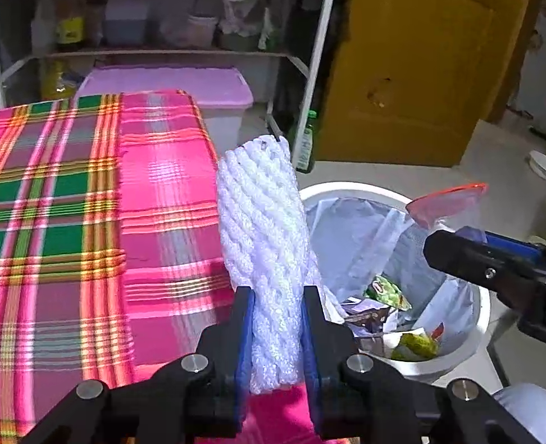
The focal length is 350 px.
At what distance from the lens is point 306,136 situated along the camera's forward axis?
46.85 inches

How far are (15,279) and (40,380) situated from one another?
88 millimetres

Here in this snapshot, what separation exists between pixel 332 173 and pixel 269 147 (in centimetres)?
119.7

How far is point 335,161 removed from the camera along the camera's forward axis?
4.544 feet

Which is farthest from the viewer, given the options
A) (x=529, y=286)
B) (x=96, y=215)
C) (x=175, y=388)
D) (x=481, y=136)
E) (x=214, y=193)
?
(x=481, y=136)

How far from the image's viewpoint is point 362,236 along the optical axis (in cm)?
43.2

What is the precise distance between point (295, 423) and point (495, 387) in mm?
844

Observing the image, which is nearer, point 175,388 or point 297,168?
point 175,388

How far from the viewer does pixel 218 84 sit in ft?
3.361

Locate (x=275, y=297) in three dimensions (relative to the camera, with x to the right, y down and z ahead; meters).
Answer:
(0.001, 0.026, 0.118)

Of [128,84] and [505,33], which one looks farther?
[505,33]

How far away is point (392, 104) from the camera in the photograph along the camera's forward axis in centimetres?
126.5

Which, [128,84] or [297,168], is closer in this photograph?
[128,84]

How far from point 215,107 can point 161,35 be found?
1.414 ft

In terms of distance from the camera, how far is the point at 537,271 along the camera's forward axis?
0.098m

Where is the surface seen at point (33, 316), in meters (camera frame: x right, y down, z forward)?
(-0.162, 0.066, 0.187)

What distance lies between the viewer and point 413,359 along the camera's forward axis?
0.278 m

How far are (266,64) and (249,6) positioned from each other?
336 millimetres

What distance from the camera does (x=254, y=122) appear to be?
5.009 ft

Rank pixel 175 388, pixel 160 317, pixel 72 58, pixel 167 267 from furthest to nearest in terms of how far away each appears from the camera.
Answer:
pixel 72 58 > pixel 167 267 > pixel 160 317 > pixel 175 388

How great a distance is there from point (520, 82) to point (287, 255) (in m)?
3.237

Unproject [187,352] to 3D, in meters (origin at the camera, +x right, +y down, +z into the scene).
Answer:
(-0.052, 0.080, 0.196)

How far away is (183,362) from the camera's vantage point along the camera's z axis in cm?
7.6
